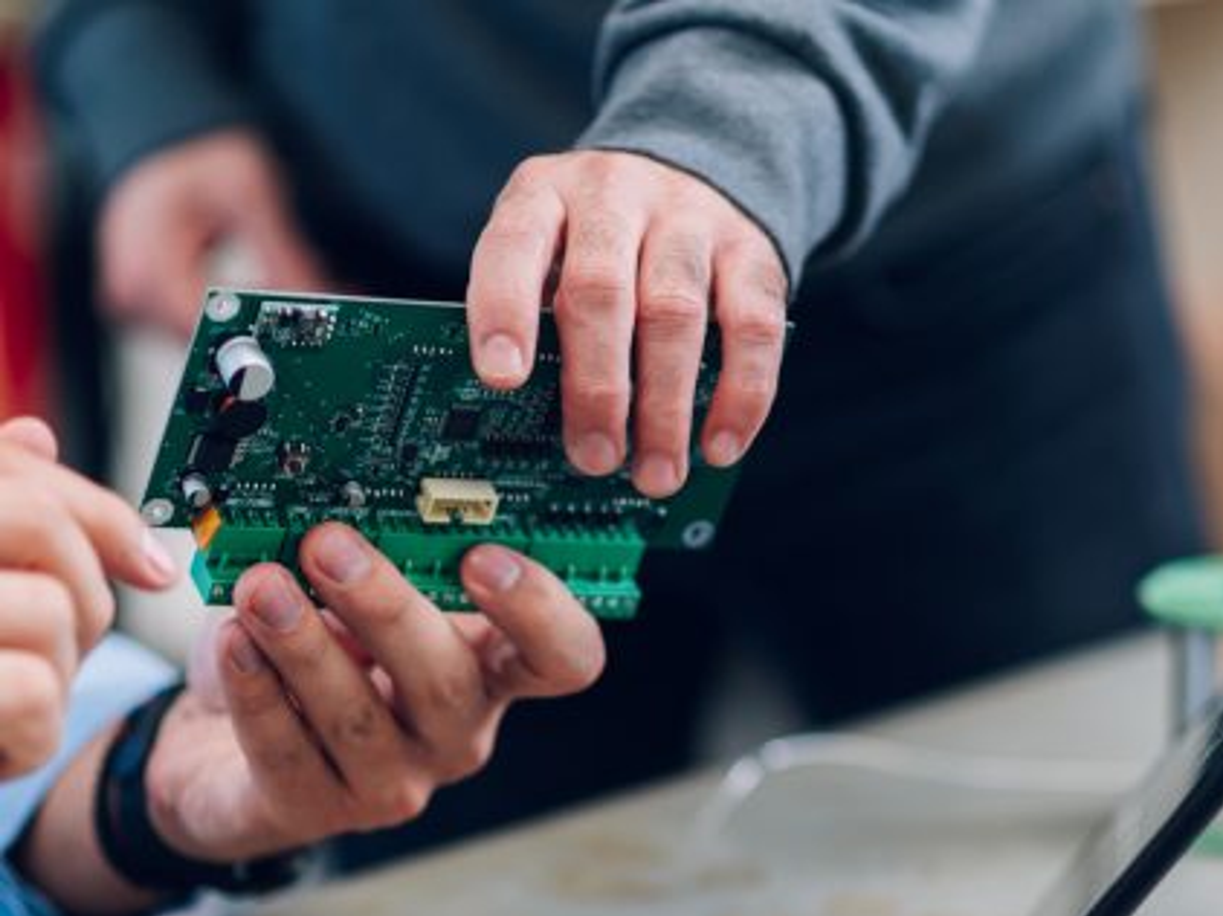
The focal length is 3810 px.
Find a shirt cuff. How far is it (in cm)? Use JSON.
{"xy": [734, 128], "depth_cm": 112.2}
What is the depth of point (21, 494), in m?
1.045
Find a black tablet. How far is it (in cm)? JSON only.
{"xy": [1125, 859], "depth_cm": 100.2}
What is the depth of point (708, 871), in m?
1.327
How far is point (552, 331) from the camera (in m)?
1.063
